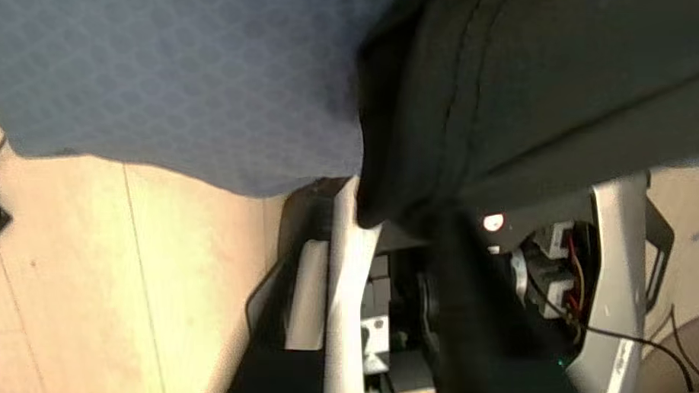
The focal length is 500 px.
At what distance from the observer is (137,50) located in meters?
0.150

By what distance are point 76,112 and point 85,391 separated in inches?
32.17

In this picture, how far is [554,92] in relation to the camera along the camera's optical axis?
5.42 inches

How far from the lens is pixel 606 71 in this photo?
137mm

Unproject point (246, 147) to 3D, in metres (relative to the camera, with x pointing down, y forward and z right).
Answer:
(-0.017, 0.181, -0.038)

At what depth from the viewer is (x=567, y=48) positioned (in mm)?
133

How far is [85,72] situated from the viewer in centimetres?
15.5

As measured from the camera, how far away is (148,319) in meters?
0.783

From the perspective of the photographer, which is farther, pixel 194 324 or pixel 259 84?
pixel 194 324

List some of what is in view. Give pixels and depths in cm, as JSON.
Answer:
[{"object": "garment", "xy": [579, 52], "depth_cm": 13.4}]

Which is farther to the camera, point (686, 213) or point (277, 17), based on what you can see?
point (686, 213)

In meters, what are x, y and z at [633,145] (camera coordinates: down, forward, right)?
(-0.015, 0.145, 0.082)

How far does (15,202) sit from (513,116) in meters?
0.734

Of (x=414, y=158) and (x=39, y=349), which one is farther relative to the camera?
(x=39, y=349)

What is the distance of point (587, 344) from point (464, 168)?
60.5 cm

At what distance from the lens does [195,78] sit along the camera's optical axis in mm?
156

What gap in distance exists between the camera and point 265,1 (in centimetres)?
14.1

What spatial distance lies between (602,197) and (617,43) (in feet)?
1.586
